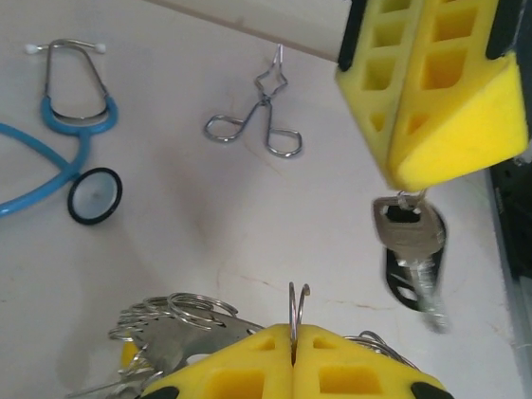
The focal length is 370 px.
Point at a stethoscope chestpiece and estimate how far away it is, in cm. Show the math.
Pixel: (95, 193)
Endpoints: (72, 217), (117, 173)
Apparent span = sqrt((117 - 72)**2 + (217 - 173)**2) = 63 px
Real span ~ 4.6 cm
Distance = focal length * real span / apparent span = 370 * 4.6 / 63 = 27.0 cm
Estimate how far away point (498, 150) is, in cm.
9.9
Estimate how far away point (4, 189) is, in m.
0.285
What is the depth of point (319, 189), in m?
0.362
